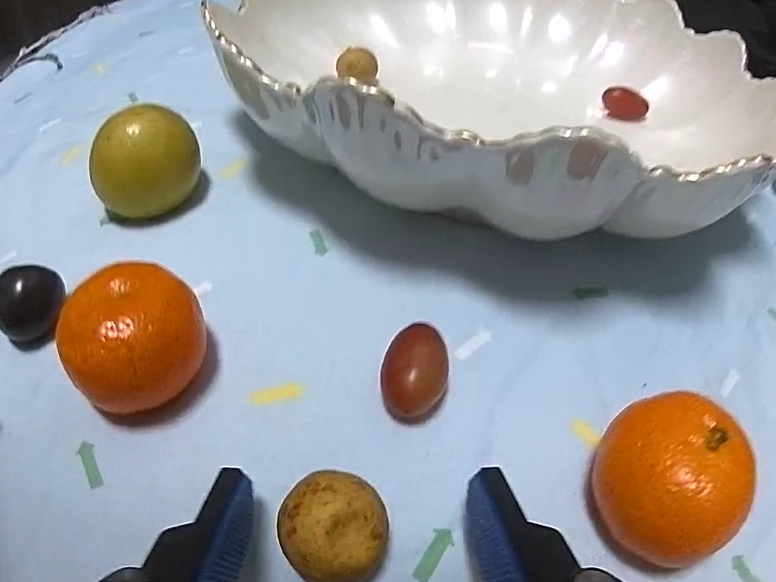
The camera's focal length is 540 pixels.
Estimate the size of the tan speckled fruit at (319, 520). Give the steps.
Actual size: about 2.6 cm
Opposite edges: (284, 500), (383, 559)
Apparent size = sqrt((383 - 284)^2 + (559 - 500)^2) = 115 px
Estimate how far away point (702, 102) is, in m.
0.230
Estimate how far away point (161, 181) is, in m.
0.193
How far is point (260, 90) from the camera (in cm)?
16.4
